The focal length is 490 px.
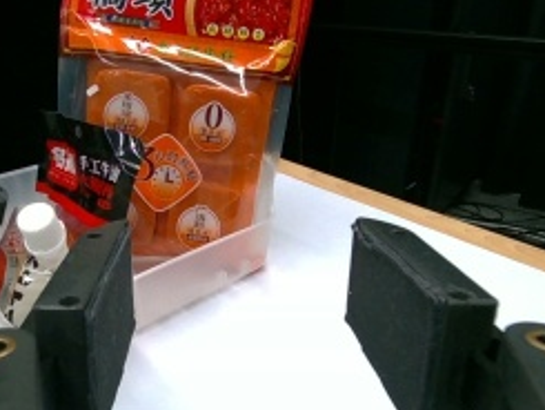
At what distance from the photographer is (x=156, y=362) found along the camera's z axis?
0.308m

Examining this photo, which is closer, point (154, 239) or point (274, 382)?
point (274, 382)

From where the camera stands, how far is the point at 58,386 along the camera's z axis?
6.7 cm

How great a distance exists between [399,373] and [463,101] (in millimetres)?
1595

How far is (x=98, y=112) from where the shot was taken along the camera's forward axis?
1.201ft

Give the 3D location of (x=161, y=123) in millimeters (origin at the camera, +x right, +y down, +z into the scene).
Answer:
(-87, -63, 371)

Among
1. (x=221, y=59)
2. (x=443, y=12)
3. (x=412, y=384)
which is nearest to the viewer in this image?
(x=412, y=384)

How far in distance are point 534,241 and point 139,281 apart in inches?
73.10

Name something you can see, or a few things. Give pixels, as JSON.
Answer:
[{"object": "clear bin", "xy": [199, 275]}]

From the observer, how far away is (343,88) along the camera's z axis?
5.613ft

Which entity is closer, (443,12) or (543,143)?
(443,12)

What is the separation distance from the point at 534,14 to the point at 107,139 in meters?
2.038

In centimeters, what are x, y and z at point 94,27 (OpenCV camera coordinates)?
(-13.6, -13.5, 35.7)

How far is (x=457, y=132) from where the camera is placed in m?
1.680

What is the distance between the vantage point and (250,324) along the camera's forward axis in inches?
13.78

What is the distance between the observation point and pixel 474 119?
183.3 centimetres

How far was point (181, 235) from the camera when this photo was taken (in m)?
0.385

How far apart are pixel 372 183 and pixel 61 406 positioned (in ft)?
5.807
